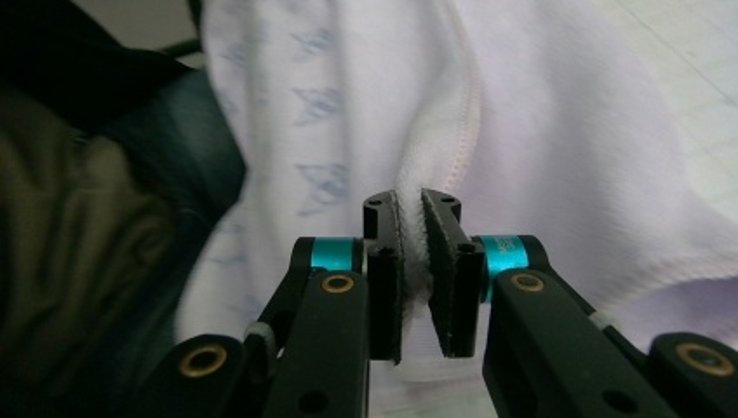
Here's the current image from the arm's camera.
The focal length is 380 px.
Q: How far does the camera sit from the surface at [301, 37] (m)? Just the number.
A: 0.234
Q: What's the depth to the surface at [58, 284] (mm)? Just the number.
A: 240
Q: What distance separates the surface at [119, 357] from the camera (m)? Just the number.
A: 0.249
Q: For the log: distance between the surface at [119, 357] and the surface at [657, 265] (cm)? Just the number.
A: 29.6
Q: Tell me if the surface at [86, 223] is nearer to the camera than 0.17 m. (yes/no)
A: no
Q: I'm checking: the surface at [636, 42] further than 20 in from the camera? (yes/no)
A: no
